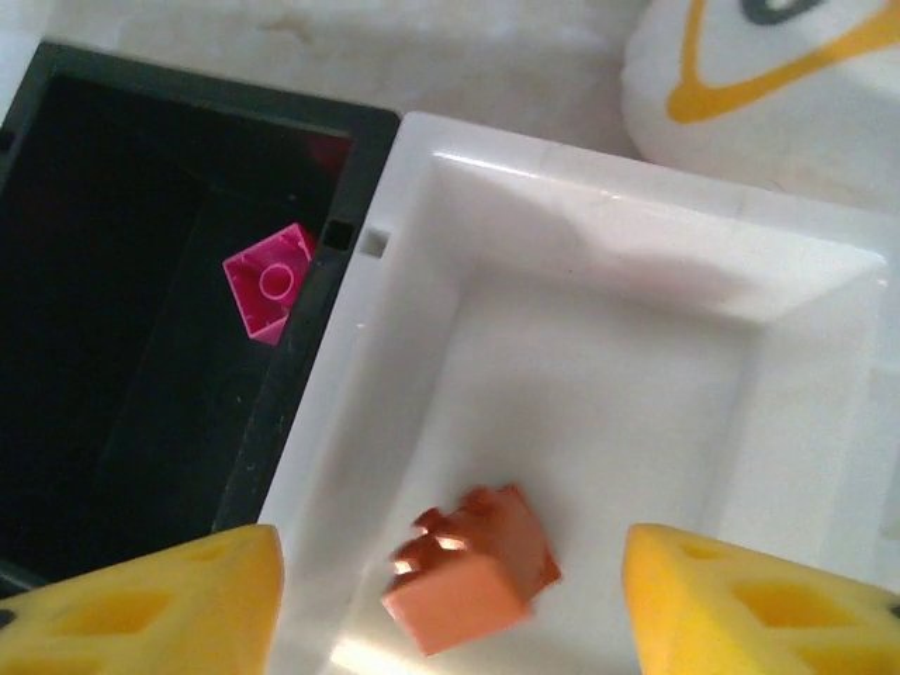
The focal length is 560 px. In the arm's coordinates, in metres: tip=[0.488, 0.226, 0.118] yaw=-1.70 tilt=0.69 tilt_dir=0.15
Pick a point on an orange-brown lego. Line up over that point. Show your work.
Orange-brown lego: at (470, 575)
Going straight down, the gripper lands at: (498, 519)
Gap right in the picture ≈ -0.005 m
Gap up in the picture ≈ -0.012 m
Picture right, in the arm's axes = (cos(yaw), sin(yaw)) = (cos(-1.70), sin(-1.70)) = (-0.129, -0.992)
Picture up, in the arm's axes = (-sin(yaw), cos(yaw)) = (0.992, -0.129)
Move = gap right · picture right + gap up · picture up = -0.005 · (-0.129, -0.992) + (-0.012) · (0.992, -0.129) = (-0.011, 0.007) m
Target = tip + move = (0.488, 0.226) + (-0.011, 0.007) = (0.477, 0.233) m
Distance to move = √((-0.011)² + 0.007²) = 0.013 m
Lined up before moving (within 0.02 m)? 0.013 < 0.02, so yes
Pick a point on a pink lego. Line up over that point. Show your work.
Pink lego: at (267, 273)
Going straight down, the gripper lands at: (498, 519)
Gap right in the picture ≈ -0.084 m
Gap up in the picture ≈ 0.081 m
Picture right, in the arm's axes = (cos(yaw), sin(yaw)) = (cos(-1.70), sin(-1.70)) = (-0.129, -0.992)
Picture up, in the arm's axes = (-sin(yaw), cos(yaw)) = (0.992, -0.129)
Move = gap right · picture right + gap up · picture up = -0.084 · (-0.129, -0.992) + 0.081 · (0.992, -0.129) = (0.091, 0.073) m
Target = tip + move = (0.488, 0.226) + (0.091, 0.073) = (0.579, 0.299) m
Distance to move = √(0.091² + 0.073²) = 0.117 m
Lined up before moving (within 0.02 m)? 0.117 ≥ 0.02, so no
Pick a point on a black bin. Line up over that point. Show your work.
Black bin: at (148, 415)
Going straight down, the gripper lands at: (498, 519)
Gap right in the picture ≈ -0.146 m
Gap up in the picture ≈ 0.034 m
Picture right, in the arm's axes = (cos(yaw), sin(yaw)) = (cos(-1.70), sin(-1.70)) = (-0.129, -0.992)
Picture up, in the arm's axes = (-sin(yaw), cos(yaw)) = (0.992, -0.129)
Move = gap right · picture right + gap up · picture up = -0.146 · (-0.129, -0.992) + 0.034 · (0.992, -0.129) = (0.053, 0.140) m
Target = tip + move = (0.488, 0.226) + (0.053, 0.140) = (0.541, 0.366) m
Distance to move = √(0.053² + 0.140²) = 0.150 m
Lined up before moving (within 0.02 m)? 0.150 ≥ 0.02, so no
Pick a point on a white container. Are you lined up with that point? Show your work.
White container: at (633, 341)
Going straight down, the gripper lands at: (498, 519)
Gap right in the picture ≈ 0.042 m
Gap up in the picture ≈ 0.056 m
Picture right, in the arm's axes = (cos(yaw), sin(yaw)) = (cos(-1.70), sin(-1.70)) = (-0.129, -0.992)
Picture up, in the arm's axes = (-sin(yaw), cos(yaw)) = (0.992, -0.129)
Move = gap right · picture right + gap up · picture up = 0.042 · (-0.129, -0.992) + 0.056 · (0.992, -0.129) = (0.050, -0.049) m
Target = tip + move = (0.488, 0.226) + (0.050, -0.049) = (0.538, 0.177) m
Distance to move = √(0.050² + (-0.049)²) = 0.070 m
Lined up (within 0.02 m)? 0.070 ≥ 0.02, so no
